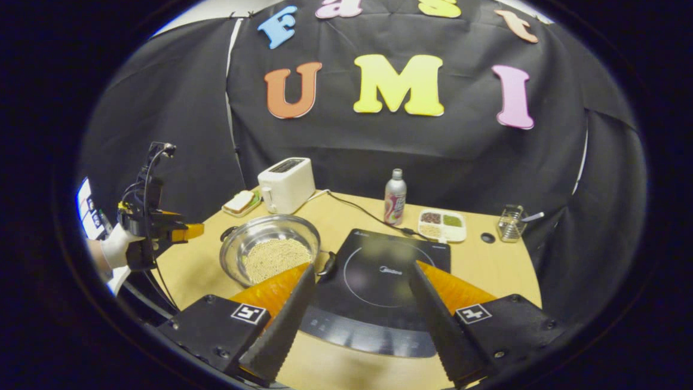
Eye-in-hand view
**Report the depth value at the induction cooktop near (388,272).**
0.375 m

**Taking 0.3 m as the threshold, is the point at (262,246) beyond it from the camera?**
yes

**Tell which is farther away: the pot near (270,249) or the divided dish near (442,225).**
the divided dish

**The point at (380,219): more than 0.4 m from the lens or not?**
yes

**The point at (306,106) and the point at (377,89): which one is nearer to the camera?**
the point at (377,89)

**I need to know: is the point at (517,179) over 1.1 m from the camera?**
no

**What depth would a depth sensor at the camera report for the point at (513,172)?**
0.542 m

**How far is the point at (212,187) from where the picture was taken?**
0.885 m

